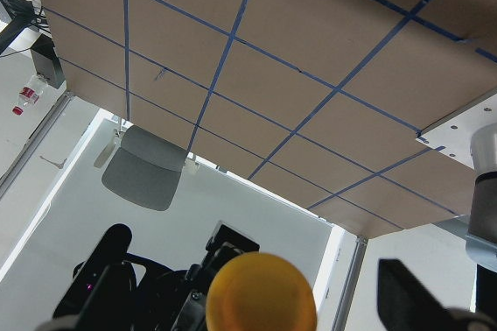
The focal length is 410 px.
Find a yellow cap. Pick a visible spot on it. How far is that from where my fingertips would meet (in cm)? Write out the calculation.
Where the fingertips would meet: pixel (251, 270), depth ≈ 16.0 cm
Yellow cap: pixel (259, 294), depth ≈ 18.3 cm
Forward = object depth - fingertip depth = 18.3 - 16.0 = 2.3 cm
Right of the fingertips ≈ 0.5 cm
Down from the fingertips ≈ 1.9 cm
Distance = √(forward² + right² + down²) = √(2.3² + 0.5² + 1.9²) = 3.0 cm
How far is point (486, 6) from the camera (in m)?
0.546
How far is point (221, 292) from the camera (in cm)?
18.8
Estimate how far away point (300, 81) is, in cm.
85.4
